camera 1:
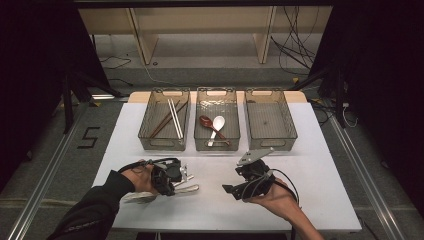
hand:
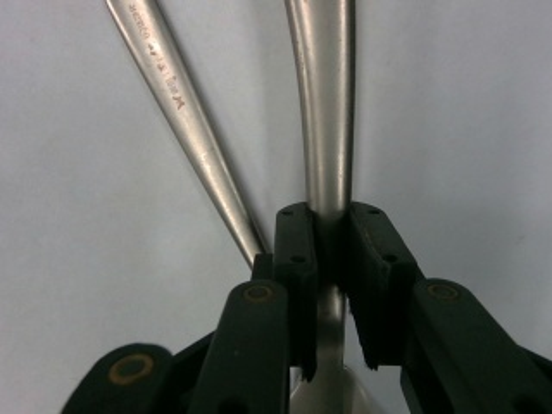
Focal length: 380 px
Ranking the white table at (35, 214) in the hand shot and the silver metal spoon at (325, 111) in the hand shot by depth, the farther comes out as the white table.
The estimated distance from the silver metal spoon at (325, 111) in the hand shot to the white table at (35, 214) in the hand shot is 9.9 centimeters.
